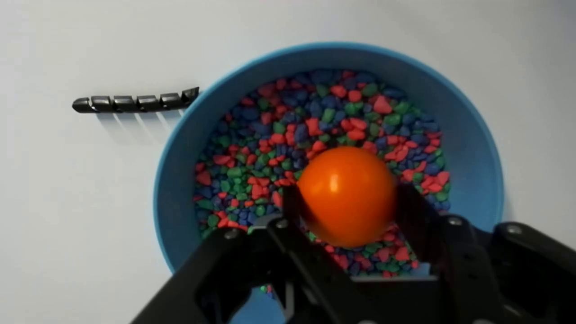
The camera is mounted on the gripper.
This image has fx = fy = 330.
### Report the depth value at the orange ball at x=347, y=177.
About 15.3 cm.

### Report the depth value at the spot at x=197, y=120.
About 15.8 cm.

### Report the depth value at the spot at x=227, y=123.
About 17.5 cm.

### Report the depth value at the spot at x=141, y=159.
About 22.7 cm.

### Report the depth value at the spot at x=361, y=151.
About 16.4 cm.

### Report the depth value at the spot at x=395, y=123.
About 17.2 cm.

